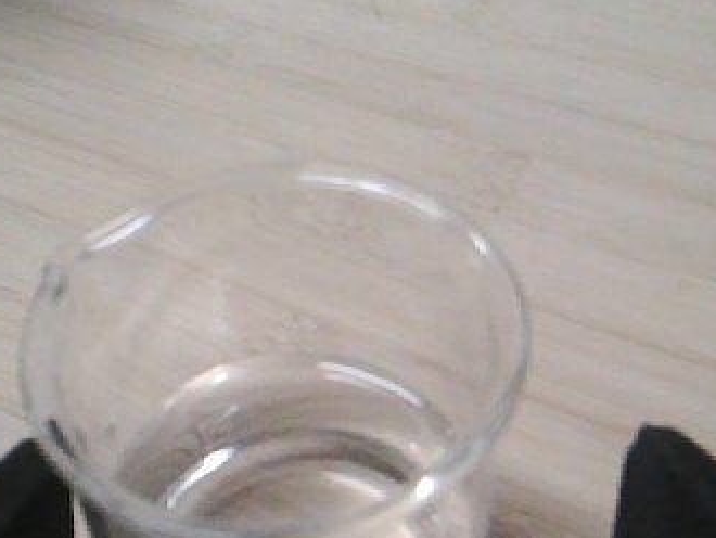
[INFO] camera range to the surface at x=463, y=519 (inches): 5.9
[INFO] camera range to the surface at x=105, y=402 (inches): 4.7
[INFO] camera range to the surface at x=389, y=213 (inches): 4.7
